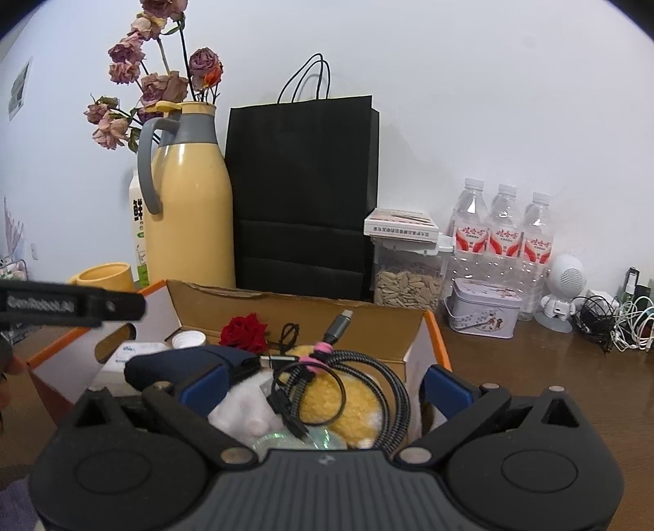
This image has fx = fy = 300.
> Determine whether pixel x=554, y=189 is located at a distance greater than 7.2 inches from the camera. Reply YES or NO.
YES
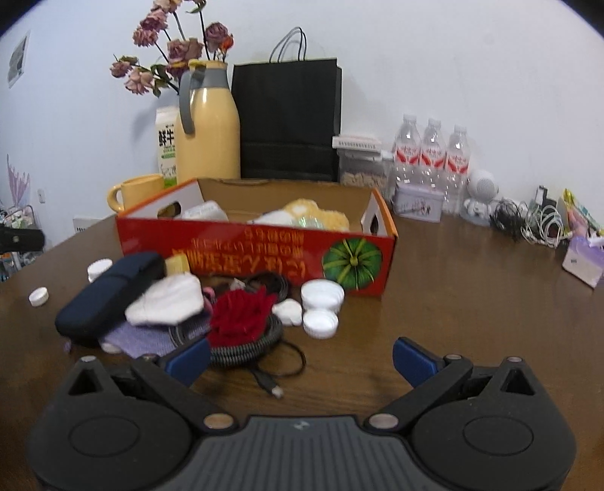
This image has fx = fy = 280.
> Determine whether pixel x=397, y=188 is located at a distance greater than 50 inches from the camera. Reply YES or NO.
NO
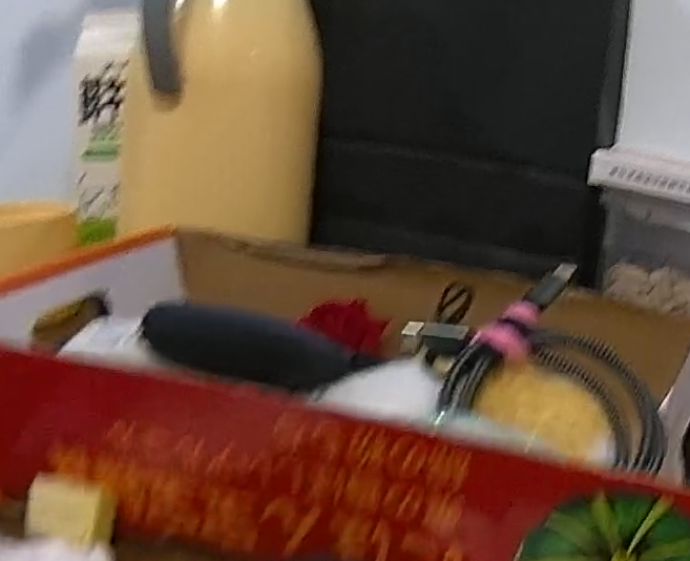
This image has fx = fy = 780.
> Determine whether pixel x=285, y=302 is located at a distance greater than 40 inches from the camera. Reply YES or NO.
NO
